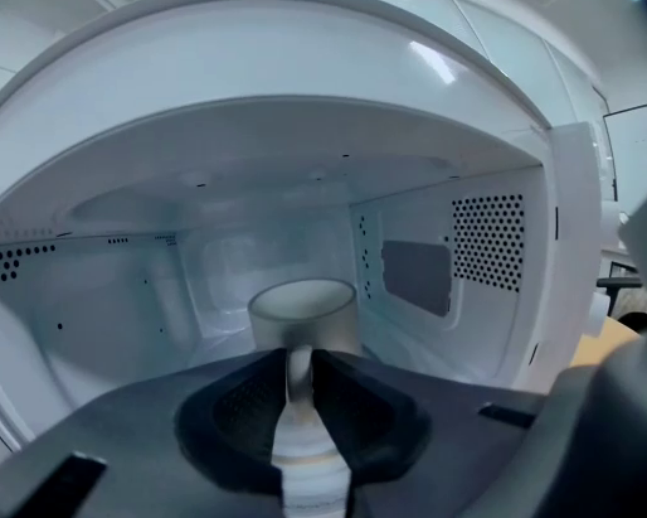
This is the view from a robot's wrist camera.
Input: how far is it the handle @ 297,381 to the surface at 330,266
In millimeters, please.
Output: around 240 mm
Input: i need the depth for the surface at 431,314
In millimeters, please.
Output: around 185 mm
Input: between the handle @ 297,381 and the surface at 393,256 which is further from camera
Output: the surface at 393,256
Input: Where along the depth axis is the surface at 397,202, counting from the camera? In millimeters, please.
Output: around 211 mm
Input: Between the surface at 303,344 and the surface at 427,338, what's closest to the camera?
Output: the surface at 303,344
